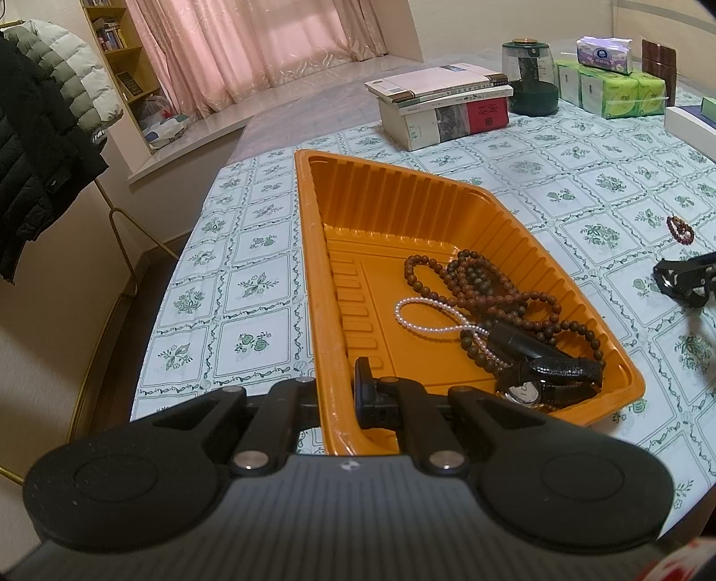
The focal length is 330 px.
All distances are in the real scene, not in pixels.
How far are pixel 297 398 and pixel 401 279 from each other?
18.8 cm

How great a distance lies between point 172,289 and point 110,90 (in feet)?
2.53

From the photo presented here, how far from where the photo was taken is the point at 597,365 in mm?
159

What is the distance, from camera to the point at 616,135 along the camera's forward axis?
40.4cm

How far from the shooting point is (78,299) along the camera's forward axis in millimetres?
1002

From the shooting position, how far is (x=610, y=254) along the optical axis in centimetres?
26.4

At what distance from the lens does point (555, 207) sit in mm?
335

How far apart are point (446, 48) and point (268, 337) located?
1.39m

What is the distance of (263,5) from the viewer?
1392 mm

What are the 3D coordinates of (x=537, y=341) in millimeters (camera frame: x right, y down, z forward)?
(128, 40, 198)

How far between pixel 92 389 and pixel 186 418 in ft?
4.46

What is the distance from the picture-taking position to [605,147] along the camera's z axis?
0.39 m

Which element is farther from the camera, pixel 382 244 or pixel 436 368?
pixel 382 244

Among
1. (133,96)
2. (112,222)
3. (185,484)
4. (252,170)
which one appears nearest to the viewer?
(185,484)

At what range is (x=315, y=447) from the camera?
220 millimetres

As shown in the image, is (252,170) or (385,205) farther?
(252,170)

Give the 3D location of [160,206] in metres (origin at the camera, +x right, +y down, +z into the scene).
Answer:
(-0.916, -0.371, 1.412)

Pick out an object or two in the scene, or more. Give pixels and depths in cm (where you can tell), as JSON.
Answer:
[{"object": "white pearl strand", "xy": [430, 313]}, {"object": "orange tray", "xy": [309, 250], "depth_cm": 16.2}, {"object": "black watch", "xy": [537, 380], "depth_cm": 17.1}]
